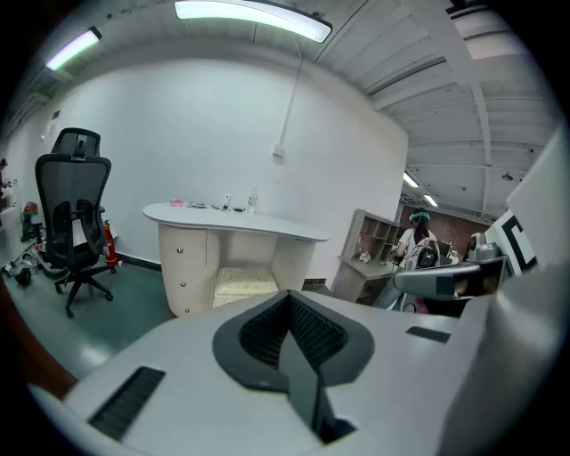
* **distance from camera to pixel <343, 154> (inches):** 49.6
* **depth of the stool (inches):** 28.5
